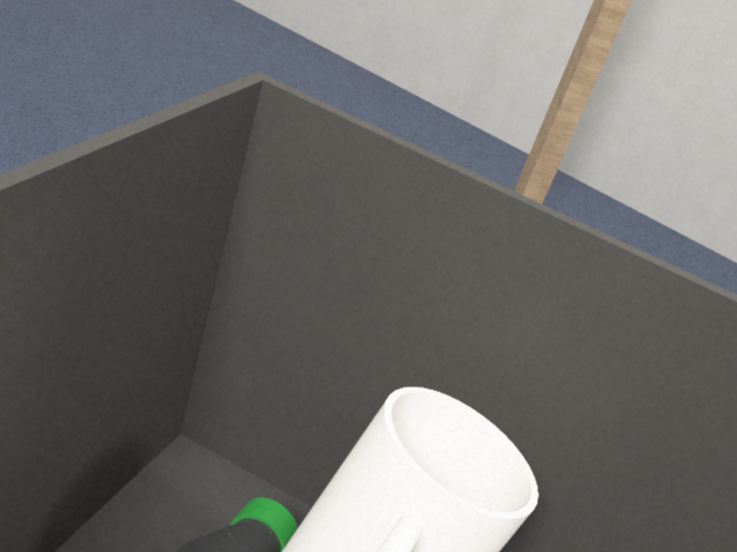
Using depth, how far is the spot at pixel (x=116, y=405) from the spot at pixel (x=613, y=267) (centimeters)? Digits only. 23
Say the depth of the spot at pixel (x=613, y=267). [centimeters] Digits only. 36
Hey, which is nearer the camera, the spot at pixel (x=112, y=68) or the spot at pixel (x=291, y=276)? spot at pixel (x=291, y=276)
